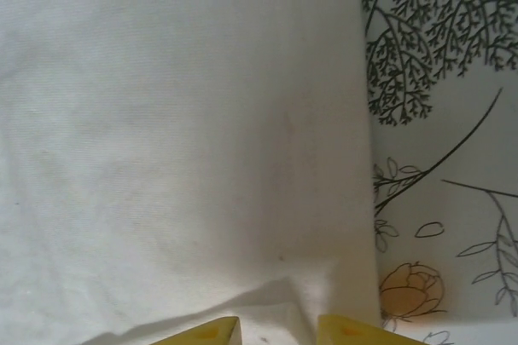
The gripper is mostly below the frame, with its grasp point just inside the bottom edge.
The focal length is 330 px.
| forward reach from the jaw tips to the white cloth at (184, 138) | 0.025 meters |
| hand lateral shift for the white cloth at (184, 138) | 0.027 meters left |
